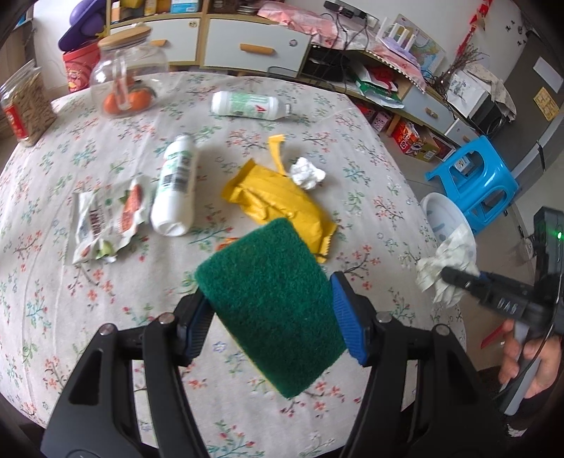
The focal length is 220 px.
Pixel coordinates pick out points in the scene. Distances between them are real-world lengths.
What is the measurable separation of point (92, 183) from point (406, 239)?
1.322 ft

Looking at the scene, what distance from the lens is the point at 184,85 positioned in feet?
1.013

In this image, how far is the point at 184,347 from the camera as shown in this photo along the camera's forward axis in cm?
6.1

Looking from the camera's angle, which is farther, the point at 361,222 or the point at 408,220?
the point at 408,220

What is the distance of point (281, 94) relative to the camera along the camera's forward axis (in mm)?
365

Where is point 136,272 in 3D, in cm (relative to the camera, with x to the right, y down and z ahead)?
(-11.8, 4.3, 15.6)

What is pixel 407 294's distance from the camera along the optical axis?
0.213 meters

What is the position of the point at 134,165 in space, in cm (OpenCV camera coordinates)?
(-16.0, -6.4, 20.5)

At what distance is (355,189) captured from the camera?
28.0 centimetres

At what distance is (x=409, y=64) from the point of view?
68.3cm

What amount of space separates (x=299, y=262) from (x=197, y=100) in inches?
12.59

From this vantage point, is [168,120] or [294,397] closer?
[294,397]

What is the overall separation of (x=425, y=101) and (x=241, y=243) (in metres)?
1.246

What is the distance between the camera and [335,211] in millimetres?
249

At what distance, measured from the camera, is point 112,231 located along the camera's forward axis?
159mm

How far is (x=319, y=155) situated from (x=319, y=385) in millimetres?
278

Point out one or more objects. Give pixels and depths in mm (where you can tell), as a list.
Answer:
- yellow wrapper (282,197): 218 mm
- blue stool (476,183)
- floral tablecloth (53,282)
- snack bag (106,218): 161 mm
- small paper ball (307,173): 239 mm

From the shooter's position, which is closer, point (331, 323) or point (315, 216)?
point (331, 323)
